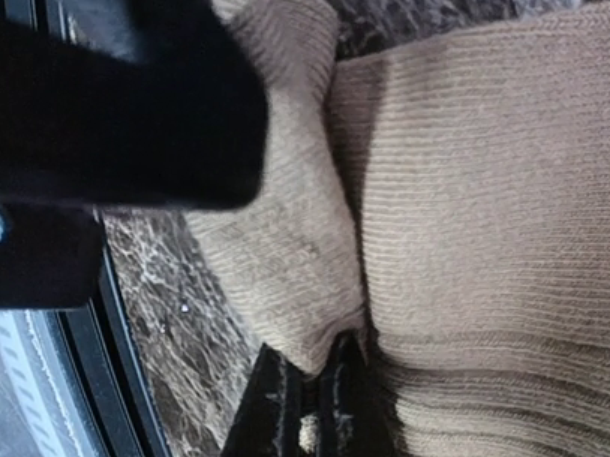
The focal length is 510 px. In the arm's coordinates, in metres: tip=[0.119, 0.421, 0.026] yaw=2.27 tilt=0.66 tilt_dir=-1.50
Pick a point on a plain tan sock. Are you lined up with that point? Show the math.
Plain tan sock: at (561, 216)
Where the gripper would land if it went straight down: (332, 352)
Error right in the image ≈ 0.034 m
Error up in the image ≈ 0.031 m
Image right, in the arm's axes = (cos(yaw), sin(yaw)) = (cos(2.27), sin(2.27)) = (-0.644, 0.765)
Image up, in the arm's axes = (-sin(yaw), cos(yaw)) = (-0.765, -0.644)
Move = error right × image right + error up × image up = 0.034 × (-0.644, 0.765) + 0.031 × (-0.765, -0.644) = (-0.046, 0.006) m
Goal = tip + move = (0.119, 0.421) + (-0.046, 0.006) = (0.073, 0.427) m
Length of the move = √((-0.046)² + 0.006²) = 0.046 m
Lined up (within 0.02 m)? 0.046 ≥ 0.02, so no
